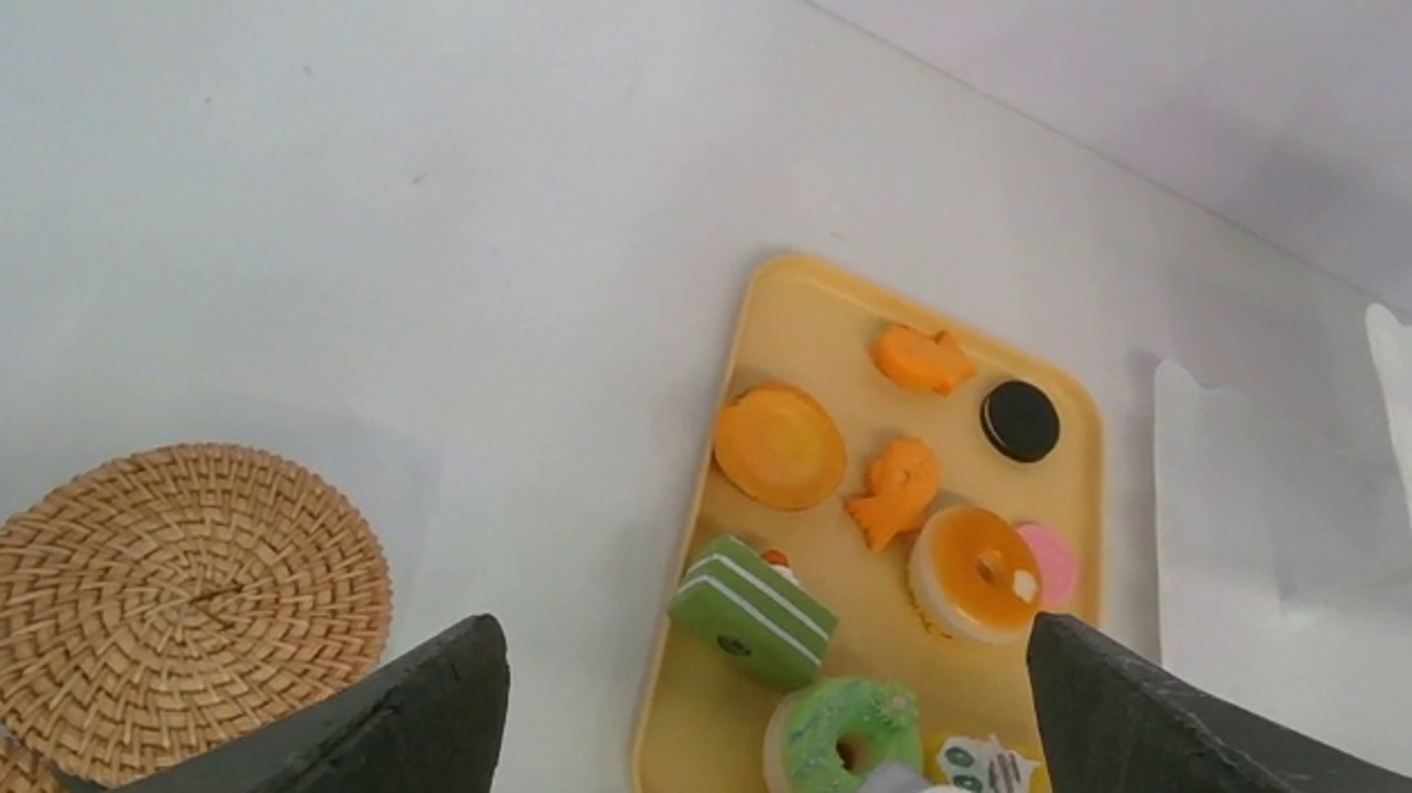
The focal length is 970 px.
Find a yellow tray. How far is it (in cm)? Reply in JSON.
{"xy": [817, 313], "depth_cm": 51.2}
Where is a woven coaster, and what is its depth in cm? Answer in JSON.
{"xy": [180, 589], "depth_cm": 26.0}
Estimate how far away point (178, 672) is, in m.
0.25
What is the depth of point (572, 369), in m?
0.44
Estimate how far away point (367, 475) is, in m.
0.39
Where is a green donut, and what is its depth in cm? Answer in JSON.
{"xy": [842, 728], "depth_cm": 39.4}
